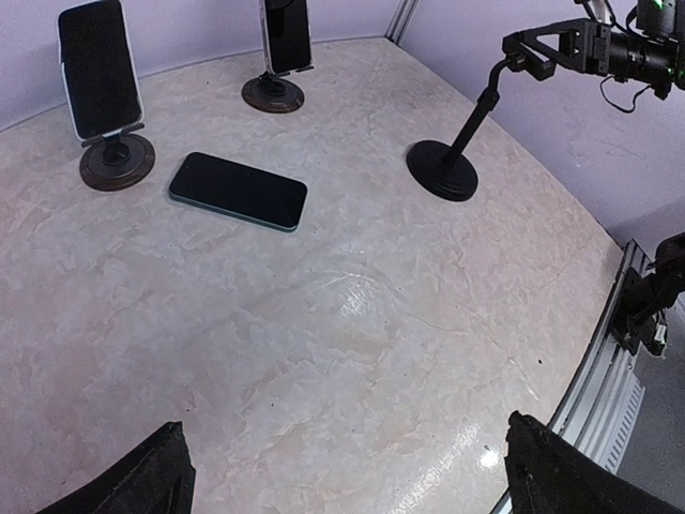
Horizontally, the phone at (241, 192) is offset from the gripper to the left.
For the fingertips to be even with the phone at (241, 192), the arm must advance 33 cm.
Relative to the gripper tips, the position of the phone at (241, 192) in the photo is higher.
